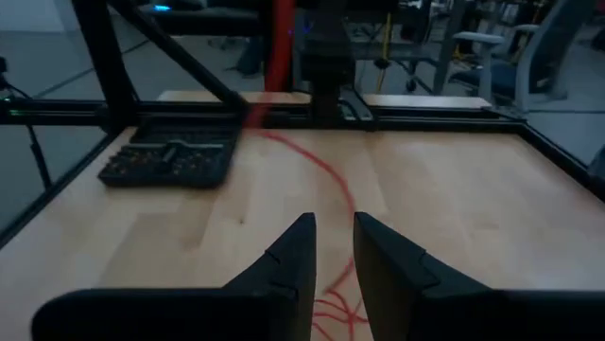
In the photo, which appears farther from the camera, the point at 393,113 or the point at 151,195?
the point at 393,113

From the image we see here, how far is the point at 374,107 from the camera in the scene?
617 millimetres

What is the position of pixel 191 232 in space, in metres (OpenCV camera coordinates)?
(-0.128, 0.068, 0.343)

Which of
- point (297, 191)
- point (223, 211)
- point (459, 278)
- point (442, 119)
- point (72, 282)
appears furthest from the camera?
point (442, 119)

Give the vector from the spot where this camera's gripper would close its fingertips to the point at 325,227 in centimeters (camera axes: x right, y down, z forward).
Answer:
(1.3, 4.6, 24.9)

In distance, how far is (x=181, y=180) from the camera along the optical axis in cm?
40.3

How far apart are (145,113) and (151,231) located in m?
0.309

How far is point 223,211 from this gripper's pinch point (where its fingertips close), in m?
0.287

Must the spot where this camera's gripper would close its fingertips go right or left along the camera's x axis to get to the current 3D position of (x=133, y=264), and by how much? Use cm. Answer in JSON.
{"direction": "left", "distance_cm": 18.2}

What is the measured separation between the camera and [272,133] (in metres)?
0.547

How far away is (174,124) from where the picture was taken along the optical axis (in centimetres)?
53.1

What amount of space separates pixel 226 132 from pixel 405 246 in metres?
0.472

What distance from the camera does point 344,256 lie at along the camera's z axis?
0.324m

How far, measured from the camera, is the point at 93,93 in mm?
2633

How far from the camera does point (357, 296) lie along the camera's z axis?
28.4 cm

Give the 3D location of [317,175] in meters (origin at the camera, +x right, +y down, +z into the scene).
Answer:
(0.017, 0.005, 0.443)

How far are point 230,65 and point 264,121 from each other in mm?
3327

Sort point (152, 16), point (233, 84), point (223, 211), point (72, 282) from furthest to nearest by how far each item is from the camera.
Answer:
point (233, 84), point (152, 16), point (223, 211), point (72, 282)

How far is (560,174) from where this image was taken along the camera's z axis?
46.7cm

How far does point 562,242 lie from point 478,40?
1647 mm

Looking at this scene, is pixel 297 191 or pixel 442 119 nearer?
pixel 297 191

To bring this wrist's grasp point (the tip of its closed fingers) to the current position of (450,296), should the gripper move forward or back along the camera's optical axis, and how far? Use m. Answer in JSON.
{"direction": "back", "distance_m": 0.060}

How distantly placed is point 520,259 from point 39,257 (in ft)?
1.647

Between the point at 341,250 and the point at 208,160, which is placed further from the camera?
the point at 208,160

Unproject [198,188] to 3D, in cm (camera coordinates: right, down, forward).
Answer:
(-14.2, 2.1, 41.0)

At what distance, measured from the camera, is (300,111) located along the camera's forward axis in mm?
593
